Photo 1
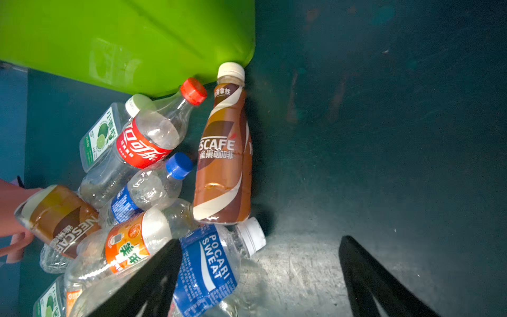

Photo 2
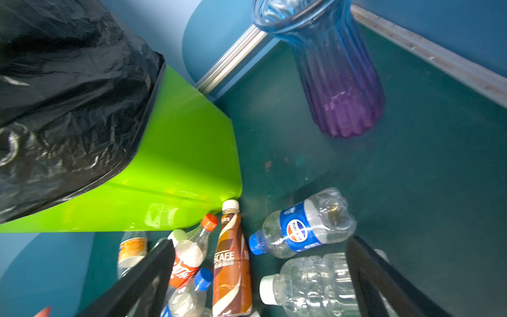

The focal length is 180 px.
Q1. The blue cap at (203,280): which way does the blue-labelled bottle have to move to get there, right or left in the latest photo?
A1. left

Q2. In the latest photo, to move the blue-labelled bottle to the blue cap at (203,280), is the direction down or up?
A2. down

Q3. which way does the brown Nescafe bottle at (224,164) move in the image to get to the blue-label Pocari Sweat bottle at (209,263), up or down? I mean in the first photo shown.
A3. down

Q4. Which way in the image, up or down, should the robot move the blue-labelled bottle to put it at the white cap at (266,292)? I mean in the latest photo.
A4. down

